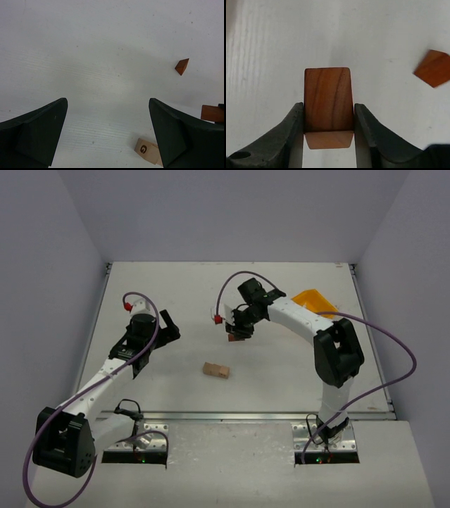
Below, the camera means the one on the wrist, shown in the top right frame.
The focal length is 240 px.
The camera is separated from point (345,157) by 0.250 meters.
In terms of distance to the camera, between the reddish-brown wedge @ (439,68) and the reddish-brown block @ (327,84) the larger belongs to the reddish-brown wedge.
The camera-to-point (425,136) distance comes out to 0.256 meters.
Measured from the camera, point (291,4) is 0.207 meters away.
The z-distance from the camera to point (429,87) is 0.243 meters.
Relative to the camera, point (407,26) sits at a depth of 0.224 meters.
